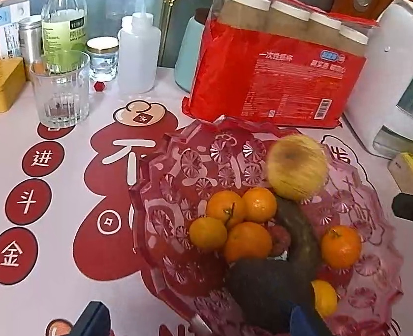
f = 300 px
depth check: point [136, 102] beyond point [390, 293]? Yes or no?
Answer:
Yes
Okay, point [142, 181] versus point [277, 4]: which one's closer to the camera? Tell me briefly.
Answer:
The nearer to the camera, of point [142, 181] and point [277, 4], is point [142, 181].
Tell me the distance from the viewpoint to point [98, 258]. Use cm. No need to be exact. Tell me briefly.
Answer:
The distance between the lens and point [98, 258] is 27 centimeters.
Which is more close to camera, point [372, 322] or point [251, 118]? Tell me briefly.
Answer:
Of point [372, 322] and point [251, 118], the lower depth value goes to point [372, 322].
